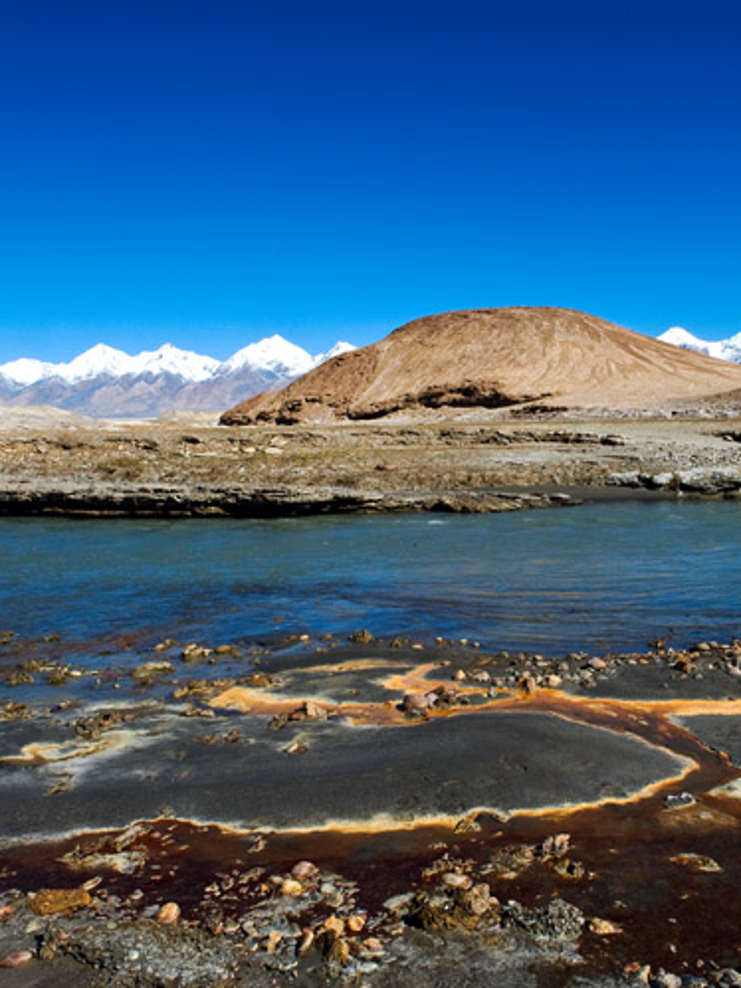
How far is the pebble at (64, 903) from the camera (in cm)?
400.0
